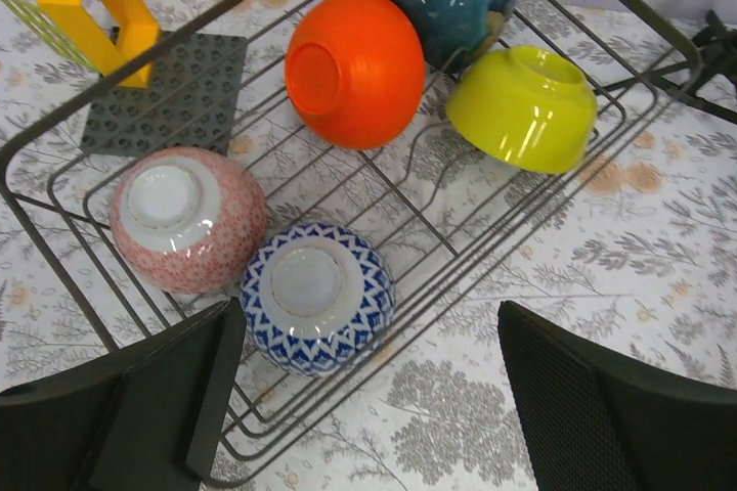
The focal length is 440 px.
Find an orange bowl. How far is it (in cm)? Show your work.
Pixel: (355, 69)
Endpoints: (286, 74), (425, 74)
Apparent span = 425 - 286 = 139 px
Actual span ≈ 9.6 cm
Distance from the camera = focal length * actual span / apparent span = 440 * 9.6 / 139 = 30.4 cm
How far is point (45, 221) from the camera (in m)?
0.37
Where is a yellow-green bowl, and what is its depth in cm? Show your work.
Pixel: (521, 101)
Endpoints: (465, 76), (589, 137)
Apparent span = sqrt((589 - 465)^2 + (137 - 76)^2) = 138 px
Actual span ≈ 9.7 cm
Distance from the camera = focal length * actual span / apparent span = 440 * 9.7 / 138 = 30.9 cm
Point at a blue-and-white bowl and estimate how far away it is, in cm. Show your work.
Pixel: (319, 292)
Endpoints: (255, 345), (370, 247)
Apparent span = sqrt((370 - 255)^2 + (345 - 247)^2) = 151 px
Actual span ≈ 10.3 cm
Distance from the camera = focal length * actual span / apparent span = 440 * 10.3 / 151 = 30.0 cm
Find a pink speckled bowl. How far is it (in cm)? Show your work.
Pixel: (189, 205)
Endpoints: (145, 279), (226, 157)
Apparent span = sqrt((226 - 145)^2 + (279 - 157)^2) = 146 px
Actual span ≈ 10.5 cm
Distance from the camera = focal length * actual span / apparent span = 440 * 10.5 / 146 = 31.6 cm
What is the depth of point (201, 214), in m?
0.30
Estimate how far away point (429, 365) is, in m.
0.35
